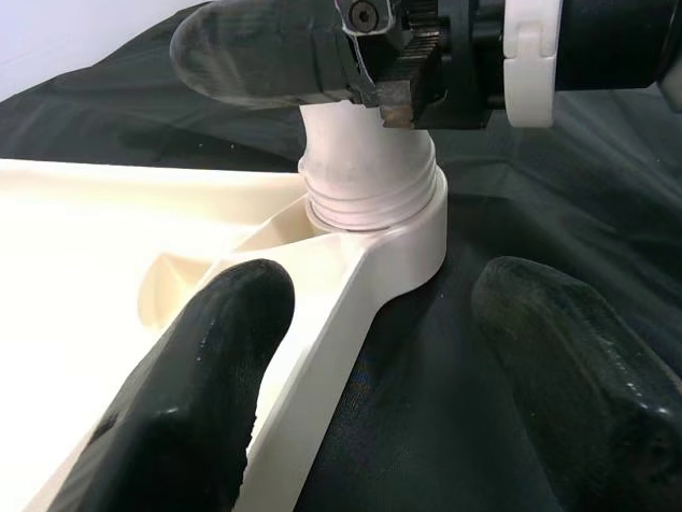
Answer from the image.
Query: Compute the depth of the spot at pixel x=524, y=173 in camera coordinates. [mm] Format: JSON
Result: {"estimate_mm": 230}
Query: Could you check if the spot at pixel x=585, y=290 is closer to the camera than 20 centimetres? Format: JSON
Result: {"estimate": true}
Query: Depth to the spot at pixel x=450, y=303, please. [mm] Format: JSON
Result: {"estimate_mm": 180}
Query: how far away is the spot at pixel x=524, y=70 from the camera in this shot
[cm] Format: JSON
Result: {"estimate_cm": 11.1}
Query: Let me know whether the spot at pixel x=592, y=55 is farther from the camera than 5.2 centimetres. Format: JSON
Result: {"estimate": true}
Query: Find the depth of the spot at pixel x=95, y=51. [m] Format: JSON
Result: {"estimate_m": 0.526}
